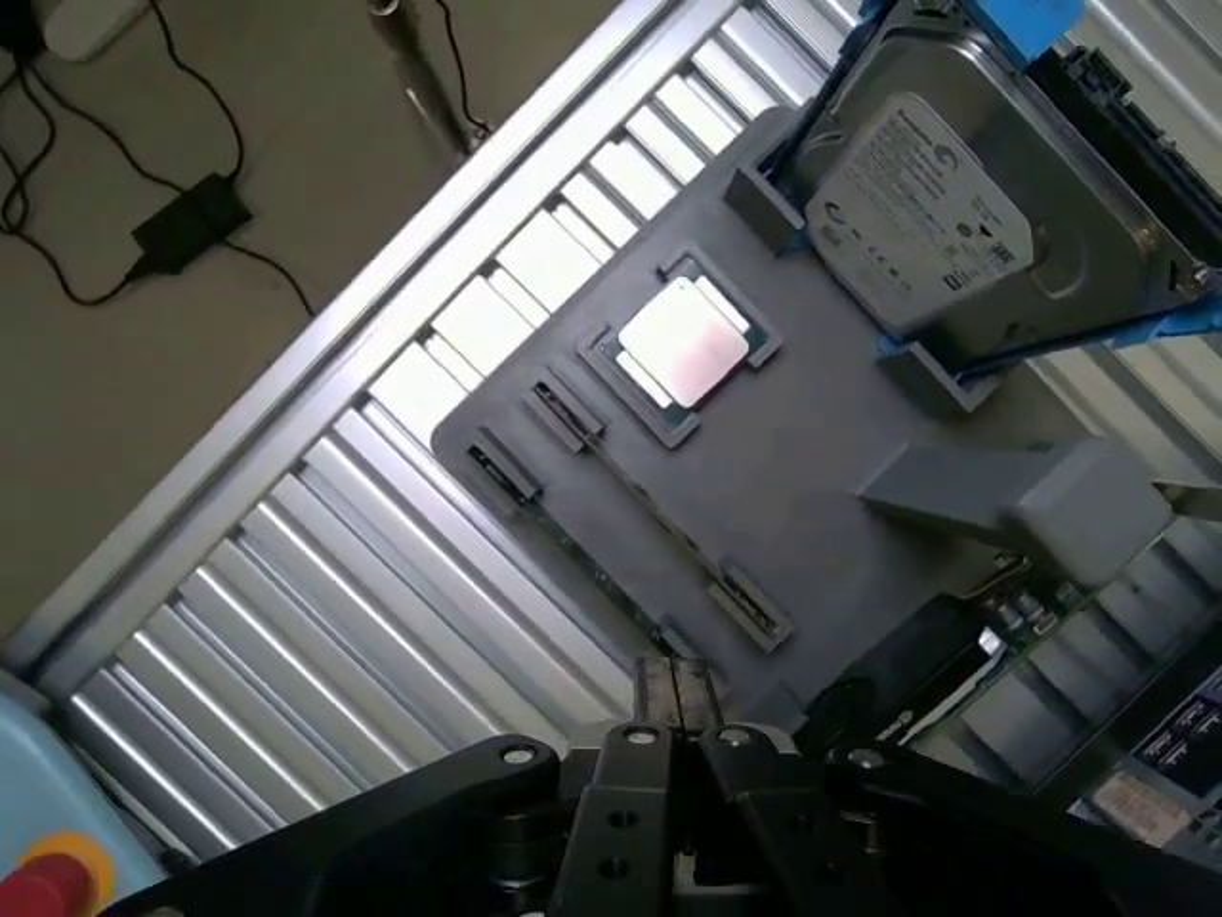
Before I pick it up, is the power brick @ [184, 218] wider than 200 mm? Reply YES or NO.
NO.
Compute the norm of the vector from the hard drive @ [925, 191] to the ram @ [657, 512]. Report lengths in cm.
Roughly 15.6 cm.
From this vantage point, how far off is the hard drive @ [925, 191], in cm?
21.9 cm or so.
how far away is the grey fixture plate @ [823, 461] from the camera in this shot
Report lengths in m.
0.316 m or so.
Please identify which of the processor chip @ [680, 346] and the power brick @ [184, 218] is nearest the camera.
That would be the processor chip.
